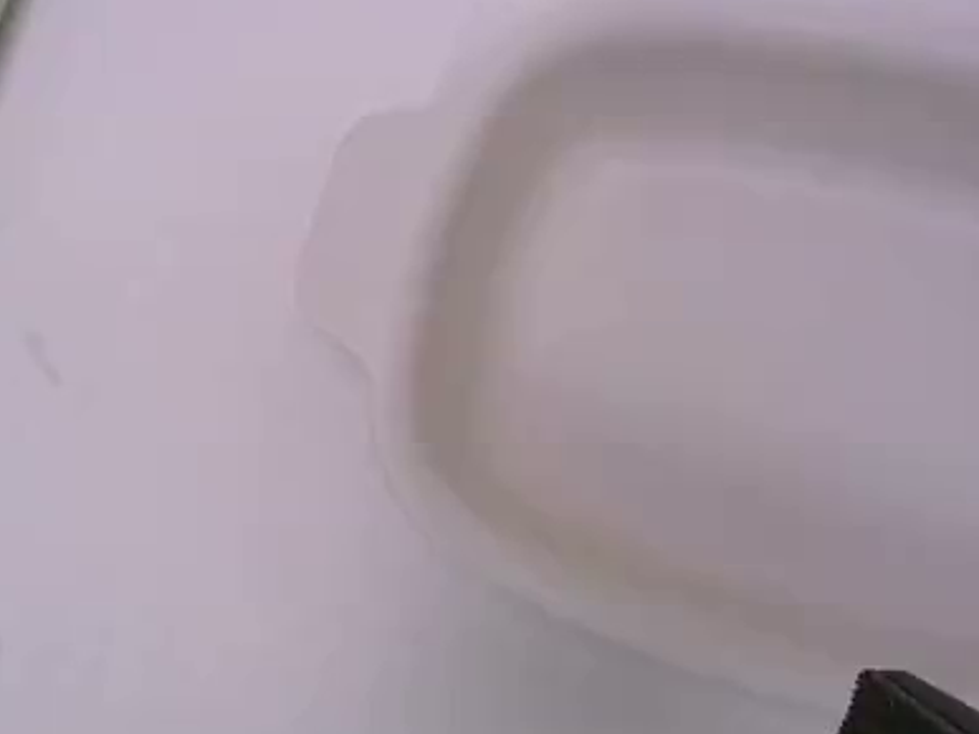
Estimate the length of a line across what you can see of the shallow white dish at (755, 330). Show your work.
Actual size ≈ 14.6 cm
Opposite edges: (731, 680), (742, 27)
Apparent size = √((742 - 731)² + (680 - 27)²) = 653 px
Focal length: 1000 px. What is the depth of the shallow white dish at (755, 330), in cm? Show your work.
Distance = focal length · actual size / apparent size = 1000 · 14.6 / 653 = 22.4 cm
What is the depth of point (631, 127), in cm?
25.6
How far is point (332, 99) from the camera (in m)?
0.283
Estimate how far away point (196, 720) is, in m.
0.257
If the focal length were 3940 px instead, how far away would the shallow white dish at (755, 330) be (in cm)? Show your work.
Distance = focal length · actual size / apparent size = 3940 · 14.6 / 653 = 88.1 cm
